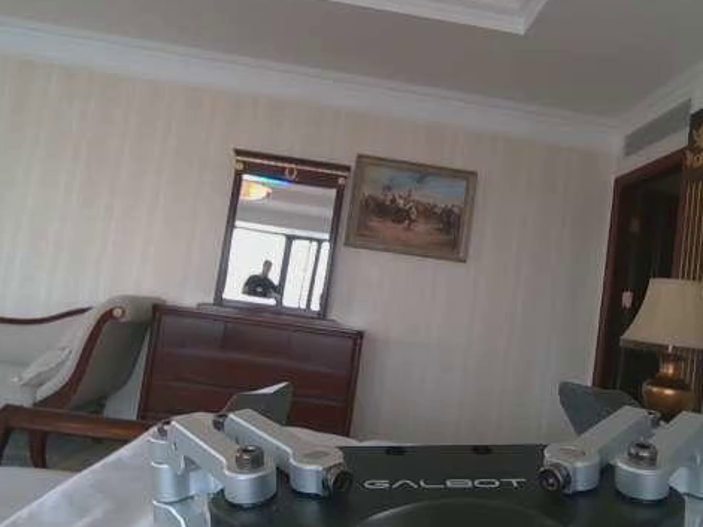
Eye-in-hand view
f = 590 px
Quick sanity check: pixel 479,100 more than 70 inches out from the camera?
yes
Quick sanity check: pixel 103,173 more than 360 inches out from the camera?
no
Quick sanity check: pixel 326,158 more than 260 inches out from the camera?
no
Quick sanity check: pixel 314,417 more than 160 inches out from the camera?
no
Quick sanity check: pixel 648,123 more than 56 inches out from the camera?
yes
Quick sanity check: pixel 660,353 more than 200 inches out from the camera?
no
